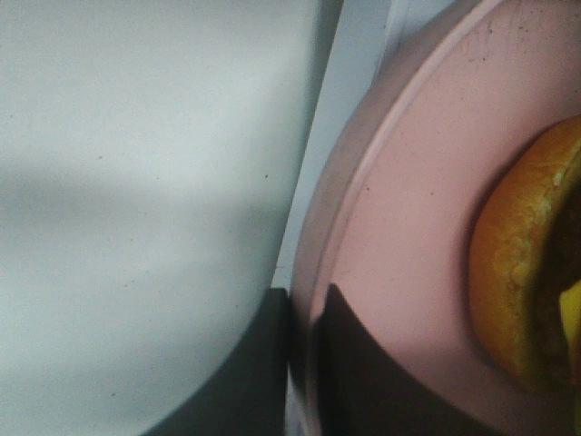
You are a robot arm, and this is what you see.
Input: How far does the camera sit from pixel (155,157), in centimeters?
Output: 17.6 centimeters
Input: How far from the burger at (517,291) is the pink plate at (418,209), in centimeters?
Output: 3.6 centimeters
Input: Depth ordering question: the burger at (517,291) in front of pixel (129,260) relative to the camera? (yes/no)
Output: Yes
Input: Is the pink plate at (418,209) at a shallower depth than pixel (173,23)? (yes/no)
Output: Yes
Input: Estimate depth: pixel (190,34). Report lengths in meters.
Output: 0.174 meters
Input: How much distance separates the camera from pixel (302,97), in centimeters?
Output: 20.7 centimeters
